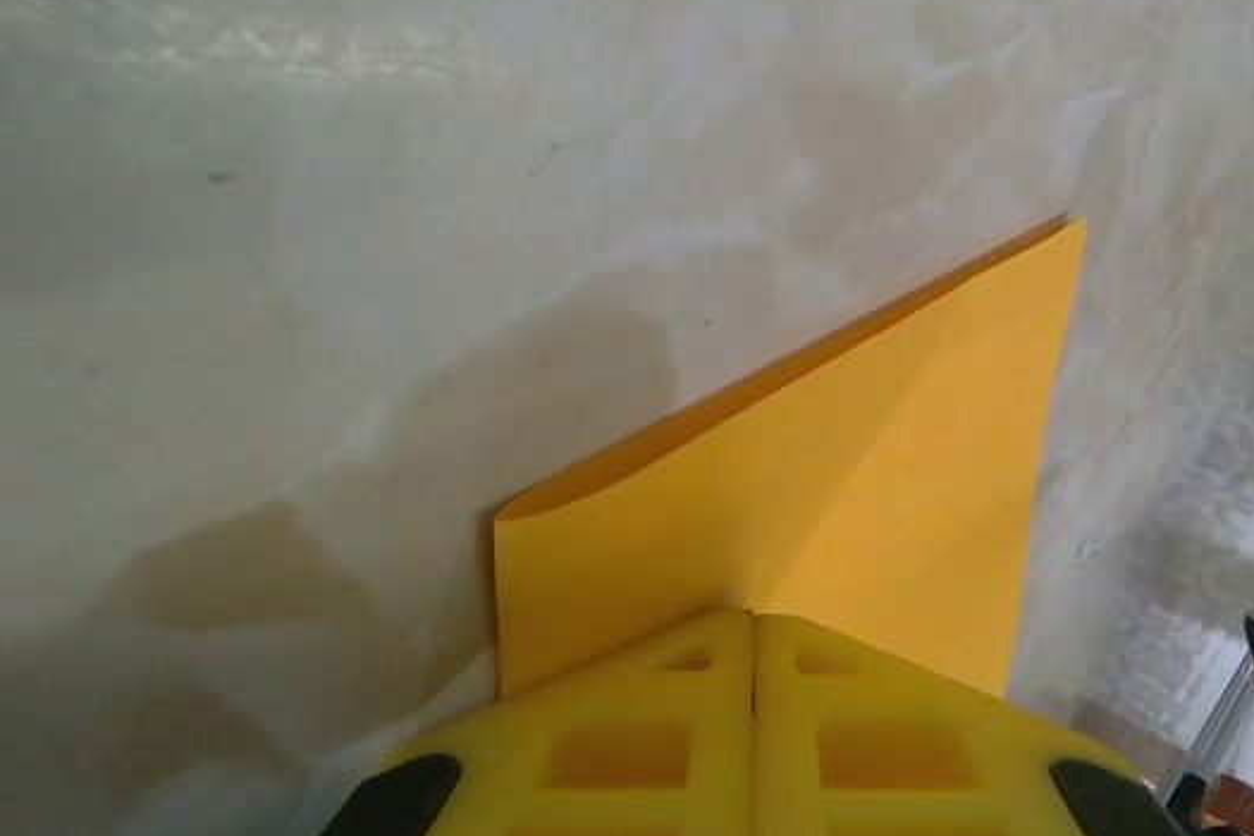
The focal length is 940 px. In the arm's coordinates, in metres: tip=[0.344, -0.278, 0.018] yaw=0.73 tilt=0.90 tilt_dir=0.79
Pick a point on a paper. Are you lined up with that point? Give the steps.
Paper: pixel (844, 490)
Spot straight below the gripper: (725, 644)
Gap right in the image ≈ 0.016 m
Gap up in the image ≈ 0.011 m
Image right, in the arm's axes = (cos(yaw), sin(yaw)) = (cos(0.73), sin(0.73)) = (0.745, 0.667)
Image up, in the arm's axes = (-sin(yaw), cos(yaw)) = (-0.667, 0.745)
Move = gap right × image right + gap up × image up = 0.016 × (0.745, 0.667) + 0.011 × (-0.667, 0.745) = (0.005, 0.019) m
Goal = tip + move = (0.344, -0.278) + (0.005, 0.019) = (0.349, -0.259) m
Distance to move = √(0.005² + 0.019²) = 0.01965 m
Lined up (within 0.02 m)? 0.01965 < 0.02, so yes
